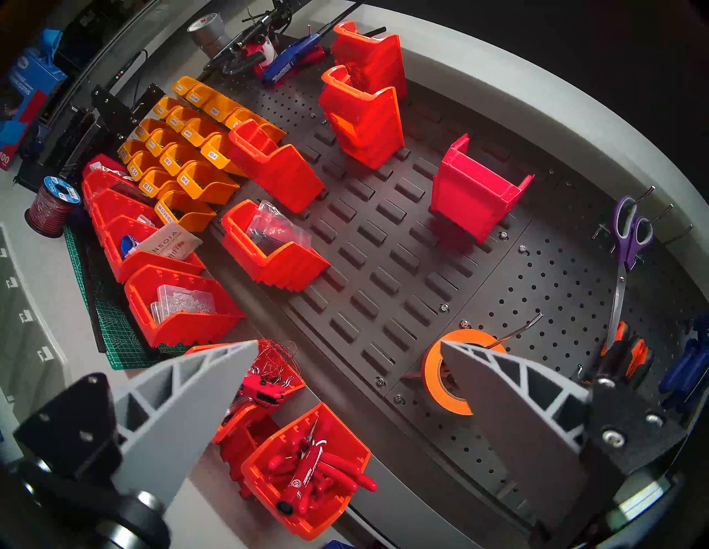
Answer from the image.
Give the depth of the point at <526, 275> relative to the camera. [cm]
39.4 cm

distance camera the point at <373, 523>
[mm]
340 mm

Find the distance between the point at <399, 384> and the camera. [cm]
40.5 cm

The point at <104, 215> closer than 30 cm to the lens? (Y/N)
N

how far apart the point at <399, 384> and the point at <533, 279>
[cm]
26.2 cm

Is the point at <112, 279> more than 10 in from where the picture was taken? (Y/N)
Y

